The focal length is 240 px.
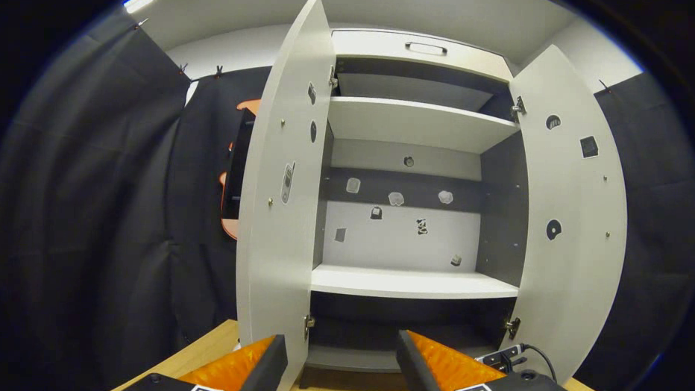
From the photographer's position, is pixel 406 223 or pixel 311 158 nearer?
pixel 311 158

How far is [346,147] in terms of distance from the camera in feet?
2.54

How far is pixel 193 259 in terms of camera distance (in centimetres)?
82.6

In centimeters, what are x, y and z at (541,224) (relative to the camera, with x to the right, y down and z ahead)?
(40.5, 4.7, 37.3)

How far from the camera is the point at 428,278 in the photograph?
57.3 cm

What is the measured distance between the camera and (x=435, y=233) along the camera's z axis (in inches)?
28.80

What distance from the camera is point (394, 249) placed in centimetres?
73.5

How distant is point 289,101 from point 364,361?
546 millimetres

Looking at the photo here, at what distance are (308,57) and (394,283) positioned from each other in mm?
527

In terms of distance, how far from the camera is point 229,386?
61 mm

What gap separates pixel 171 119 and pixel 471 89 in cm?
117.4

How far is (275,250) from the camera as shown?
0.25m

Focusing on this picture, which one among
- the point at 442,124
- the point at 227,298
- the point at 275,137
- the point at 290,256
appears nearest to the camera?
the point at 275,137

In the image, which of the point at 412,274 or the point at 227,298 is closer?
the point at 412,274

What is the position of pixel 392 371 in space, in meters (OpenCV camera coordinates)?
(0.098, 0.403, 0.355)

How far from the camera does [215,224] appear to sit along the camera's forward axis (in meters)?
0.88

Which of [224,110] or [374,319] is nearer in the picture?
[374,319]

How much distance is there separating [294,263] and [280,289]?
0.212 feet

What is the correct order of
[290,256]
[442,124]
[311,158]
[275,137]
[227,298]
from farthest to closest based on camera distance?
[227,298] > [442,124] > [311,158] > [290,256] > [275,137]

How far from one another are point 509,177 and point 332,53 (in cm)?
57.9

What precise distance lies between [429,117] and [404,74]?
0.619 feet

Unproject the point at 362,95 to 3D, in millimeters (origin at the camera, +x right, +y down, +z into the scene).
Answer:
(55, -402, 777)

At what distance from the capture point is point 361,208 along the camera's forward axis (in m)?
0.75
